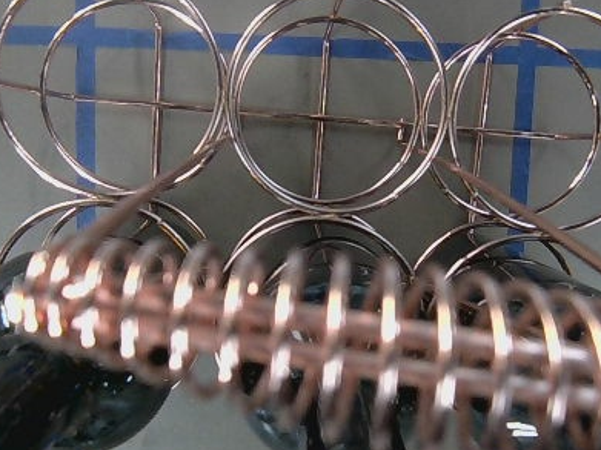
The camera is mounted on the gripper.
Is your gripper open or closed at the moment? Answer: Can't tell; no gripper visible
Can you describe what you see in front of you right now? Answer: I see a copper-coloured wire frame made of round loops, with a blurry spiral of wire wrapped around rods across the foreground. Dark, glossy objects sit beneath the spiral. Behind the frame is a grey surface marked with blue lines.
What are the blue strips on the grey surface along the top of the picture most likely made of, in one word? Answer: Tape
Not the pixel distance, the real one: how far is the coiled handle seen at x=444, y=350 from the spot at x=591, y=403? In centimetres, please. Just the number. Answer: 3.4
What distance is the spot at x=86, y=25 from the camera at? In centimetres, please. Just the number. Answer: 38.1
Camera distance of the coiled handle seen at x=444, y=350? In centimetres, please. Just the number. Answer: 15.6
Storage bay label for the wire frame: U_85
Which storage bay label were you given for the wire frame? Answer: The storage bay label for the wire frame is U_85.
